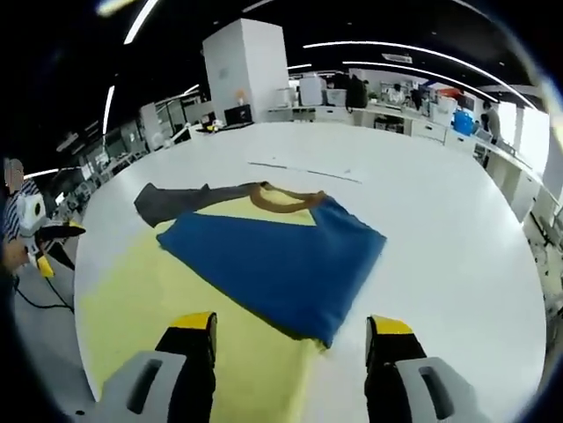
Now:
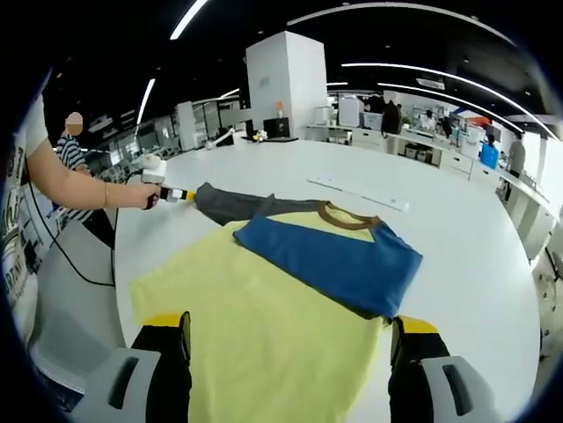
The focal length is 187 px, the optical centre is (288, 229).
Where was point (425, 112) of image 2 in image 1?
[393, 86]
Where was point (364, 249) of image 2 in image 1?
[302, 237]
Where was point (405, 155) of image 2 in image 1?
[373, 128]
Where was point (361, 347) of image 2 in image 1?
[284, 379]
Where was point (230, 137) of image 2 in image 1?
[186, 131]
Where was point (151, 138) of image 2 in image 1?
[119, 146]
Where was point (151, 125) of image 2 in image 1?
[118, 133]
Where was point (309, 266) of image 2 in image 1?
[226, 267]
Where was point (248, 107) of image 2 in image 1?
[209, 99]
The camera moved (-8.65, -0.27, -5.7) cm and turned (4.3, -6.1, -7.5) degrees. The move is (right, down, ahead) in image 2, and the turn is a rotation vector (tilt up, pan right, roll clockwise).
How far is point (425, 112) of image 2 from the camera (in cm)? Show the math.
Match in image 1: (393, 86)
Lens distortion: too large to triangulate
Depth by eye ≈ 384.5 cm
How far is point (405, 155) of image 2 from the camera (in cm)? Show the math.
Match in image 1: (373, 128)
Lens distortion: too large to triangulate
Depth by eye ≈ 375.2 cm
